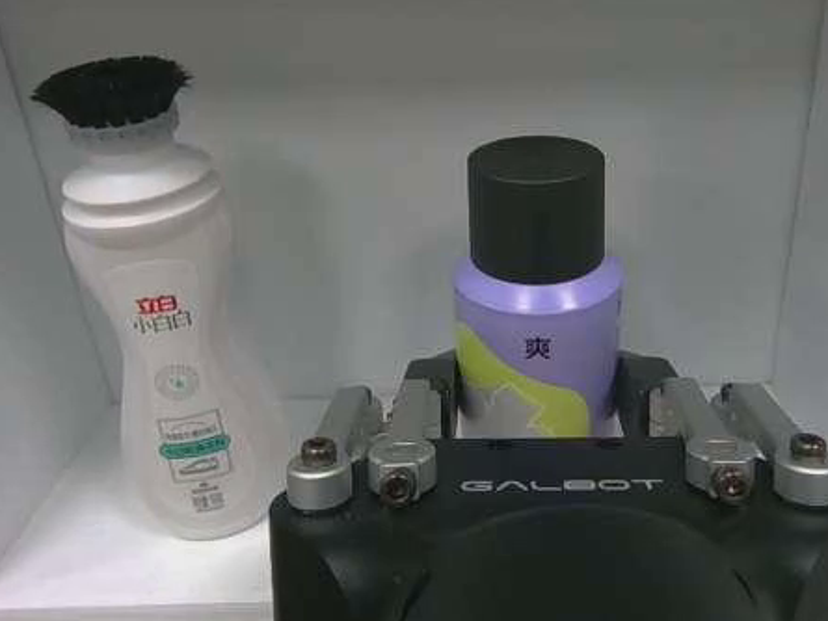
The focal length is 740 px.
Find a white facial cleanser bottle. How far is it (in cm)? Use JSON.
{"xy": [147, 233], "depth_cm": 18.4}
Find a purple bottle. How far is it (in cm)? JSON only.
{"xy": [540, 285], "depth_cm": 19.2}
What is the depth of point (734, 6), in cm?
23.7
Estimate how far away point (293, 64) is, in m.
0.243
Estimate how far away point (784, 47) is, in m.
0.242
